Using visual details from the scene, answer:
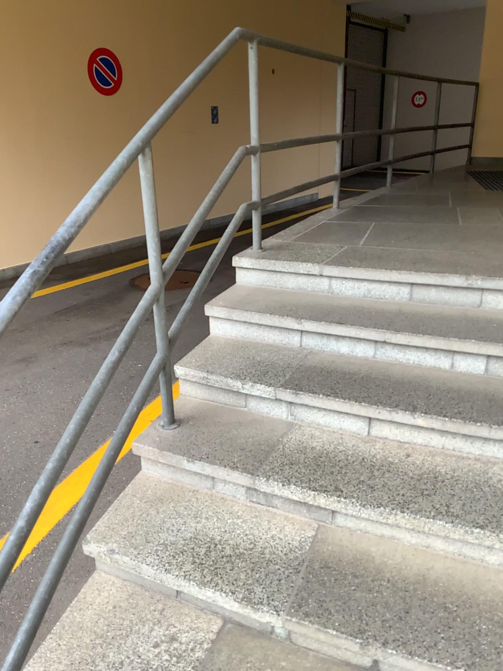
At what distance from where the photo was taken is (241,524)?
5.57 ft

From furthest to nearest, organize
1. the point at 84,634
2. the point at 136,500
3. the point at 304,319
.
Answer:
the point at 304,319 > the point at 136,500 > the point at 84,634

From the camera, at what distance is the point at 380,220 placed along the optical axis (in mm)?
3260

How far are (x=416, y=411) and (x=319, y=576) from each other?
2.00 ft

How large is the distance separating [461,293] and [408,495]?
99 cm

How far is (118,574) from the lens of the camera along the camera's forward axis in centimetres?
168

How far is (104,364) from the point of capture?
1.47m

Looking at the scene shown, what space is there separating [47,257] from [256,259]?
1408 mm

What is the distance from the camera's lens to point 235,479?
69.1 inches

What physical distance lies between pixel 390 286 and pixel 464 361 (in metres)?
0.48

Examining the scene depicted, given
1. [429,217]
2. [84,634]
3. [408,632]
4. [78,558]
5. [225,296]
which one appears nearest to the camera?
[408,632]

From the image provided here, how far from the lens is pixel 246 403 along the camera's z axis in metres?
2.07

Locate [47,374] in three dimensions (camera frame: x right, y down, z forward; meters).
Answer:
(-1.29, 0.30, 3.52)

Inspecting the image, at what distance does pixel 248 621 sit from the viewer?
4.98ft

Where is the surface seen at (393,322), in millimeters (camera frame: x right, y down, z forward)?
(554, -22, 2158)

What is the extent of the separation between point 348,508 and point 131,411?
0.73 metres

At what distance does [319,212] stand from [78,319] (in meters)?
2.20

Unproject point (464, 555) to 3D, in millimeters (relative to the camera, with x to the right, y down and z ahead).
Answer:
(592, 631, 1542)

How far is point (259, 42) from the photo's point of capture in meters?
2.56

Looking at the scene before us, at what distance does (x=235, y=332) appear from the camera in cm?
235

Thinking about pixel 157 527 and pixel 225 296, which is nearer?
pixel 157 527

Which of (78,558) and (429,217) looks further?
(429,217)

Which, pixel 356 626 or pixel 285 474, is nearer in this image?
pixel 356 626
